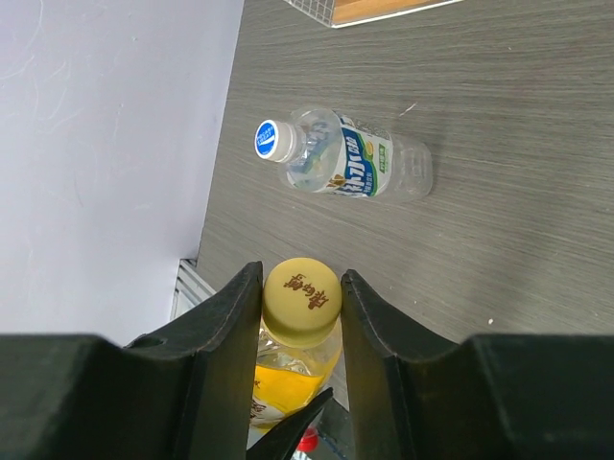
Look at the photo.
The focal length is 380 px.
camera-to-blue-label bottle at x=345, y=165 distance (cm) ... 30.3
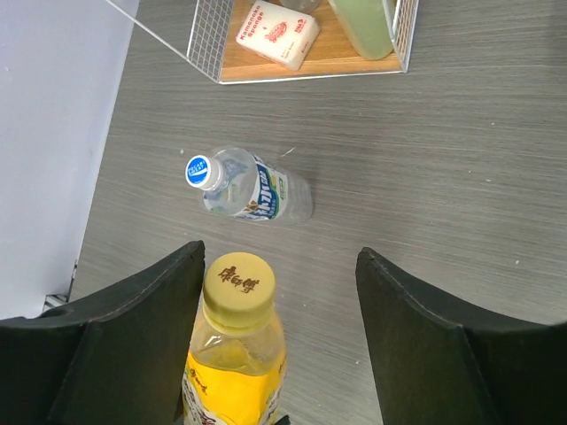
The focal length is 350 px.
camera-to-pale green bottle at x=363, y=27 distance (cm) ... 37.8
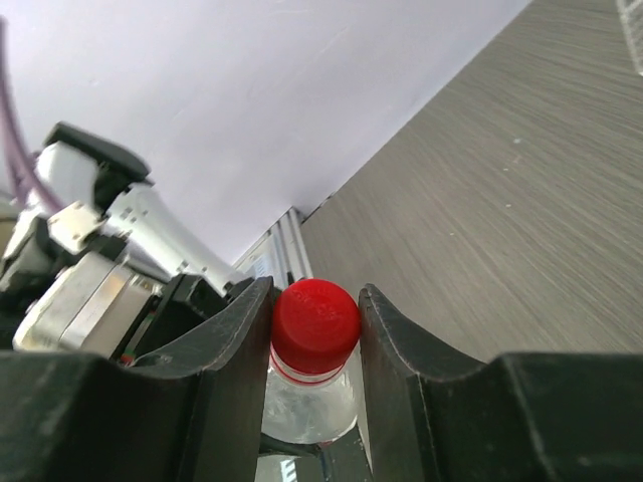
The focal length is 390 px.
camera-to-red cap at x=316, y=314 distance (cm) ... 13.3
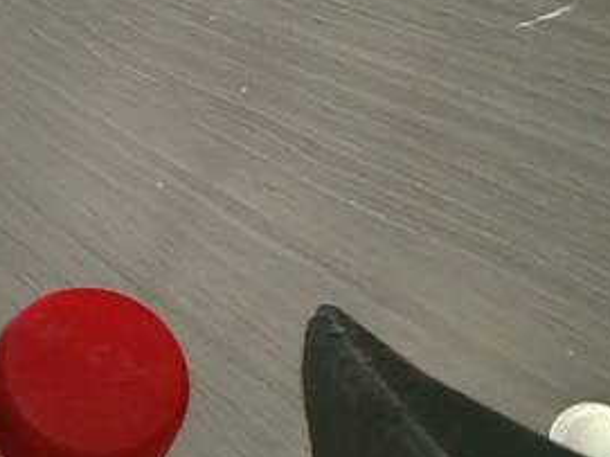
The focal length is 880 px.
camera-to-red cap at x=91, y=372 distance (cm) ... 12.8
